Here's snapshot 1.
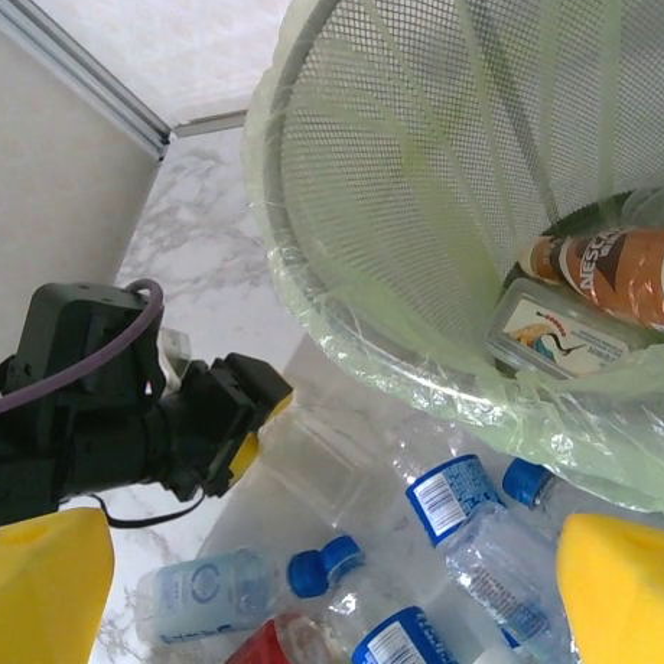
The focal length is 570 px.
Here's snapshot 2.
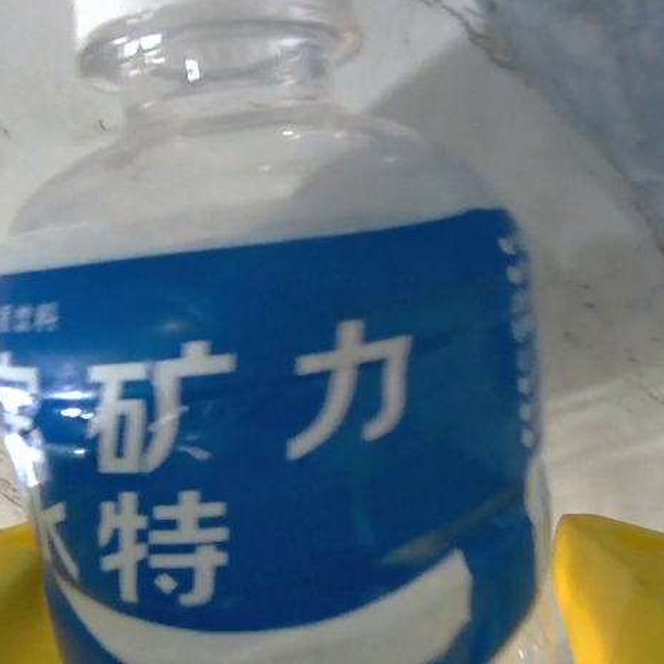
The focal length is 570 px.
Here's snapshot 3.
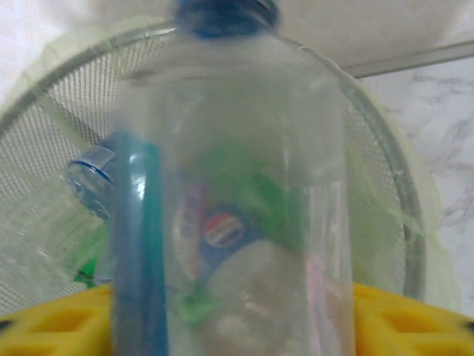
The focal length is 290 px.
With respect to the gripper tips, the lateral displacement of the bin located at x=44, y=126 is 140 mm left.
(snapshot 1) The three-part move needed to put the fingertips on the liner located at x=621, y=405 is 64 mm right, 2 mm up and 39 mm forward.
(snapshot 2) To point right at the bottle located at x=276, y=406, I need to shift 6 mm left and 40 mm up.
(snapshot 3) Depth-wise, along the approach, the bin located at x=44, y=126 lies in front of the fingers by 133 mm.
